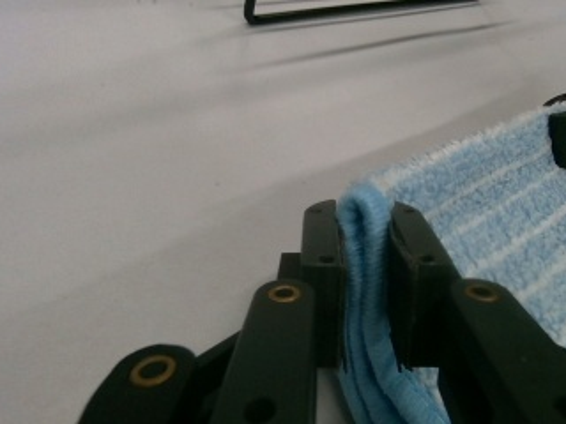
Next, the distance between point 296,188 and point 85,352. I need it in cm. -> About 7.8 cm.
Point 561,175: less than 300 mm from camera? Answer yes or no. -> Yes.
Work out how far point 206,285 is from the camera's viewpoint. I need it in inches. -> About 4.4 in.
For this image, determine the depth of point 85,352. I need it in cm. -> About 9.6 cm.
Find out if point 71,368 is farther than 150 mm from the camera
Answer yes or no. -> No.
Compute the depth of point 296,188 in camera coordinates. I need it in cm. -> About 13.6 cm.
